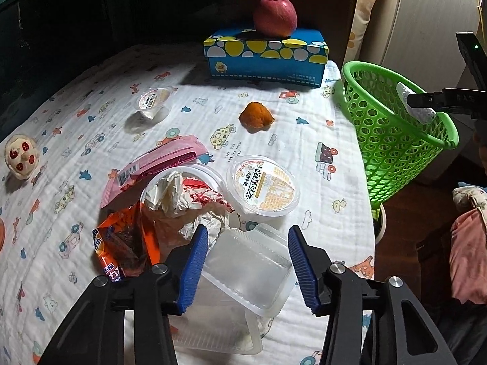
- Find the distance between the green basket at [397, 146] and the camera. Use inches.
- approximately 10.4 in
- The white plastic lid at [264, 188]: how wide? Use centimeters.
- approximately 7.0 cm
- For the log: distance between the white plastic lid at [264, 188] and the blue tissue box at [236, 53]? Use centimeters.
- approximately 26.9 cm
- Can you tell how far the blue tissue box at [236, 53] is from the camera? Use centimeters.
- approximately 32.2 cm
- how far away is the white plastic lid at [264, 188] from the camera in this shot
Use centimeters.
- approximately 18.9 cm
